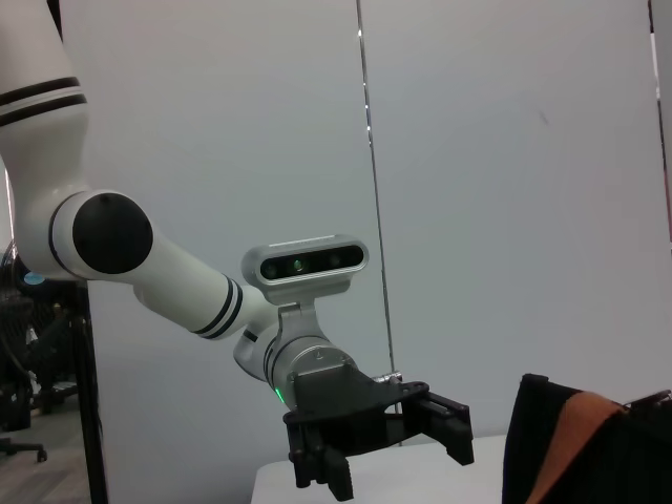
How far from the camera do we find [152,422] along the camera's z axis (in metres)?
0.843

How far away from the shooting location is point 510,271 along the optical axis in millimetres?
878

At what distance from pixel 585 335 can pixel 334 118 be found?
45.5 centimetres

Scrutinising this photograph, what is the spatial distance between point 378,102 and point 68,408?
2540 mm

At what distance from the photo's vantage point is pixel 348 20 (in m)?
0.852

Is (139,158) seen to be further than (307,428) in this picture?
Yes

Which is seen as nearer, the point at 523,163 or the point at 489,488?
the point at 489,488

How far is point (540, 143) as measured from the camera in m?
0.876

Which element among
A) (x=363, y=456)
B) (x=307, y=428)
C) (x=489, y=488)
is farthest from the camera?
(x=363, y=456)

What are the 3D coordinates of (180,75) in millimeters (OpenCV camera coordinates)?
(-213, -234, 837)

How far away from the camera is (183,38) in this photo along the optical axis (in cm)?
83.8

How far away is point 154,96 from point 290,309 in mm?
451

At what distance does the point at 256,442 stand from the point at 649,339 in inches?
21.85

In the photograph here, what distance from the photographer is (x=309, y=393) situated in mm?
456

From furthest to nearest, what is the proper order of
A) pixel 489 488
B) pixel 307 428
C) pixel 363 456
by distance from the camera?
pixel 363 456
pixel 489 488
pixel 307 428

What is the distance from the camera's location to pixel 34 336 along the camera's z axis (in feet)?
8.258

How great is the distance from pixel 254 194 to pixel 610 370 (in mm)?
542

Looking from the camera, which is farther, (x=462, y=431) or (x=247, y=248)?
(x=247, y=248)

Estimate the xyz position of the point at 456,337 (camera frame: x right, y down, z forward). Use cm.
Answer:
(15.5, 11.5, 87.1)

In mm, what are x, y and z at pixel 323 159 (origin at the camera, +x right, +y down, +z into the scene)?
(-26, -127, 855)

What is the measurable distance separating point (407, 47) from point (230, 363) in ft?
1.592

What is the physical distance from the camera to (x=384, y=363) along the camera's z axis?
2.829 ft

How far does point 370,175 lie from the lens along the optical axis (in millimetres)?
860
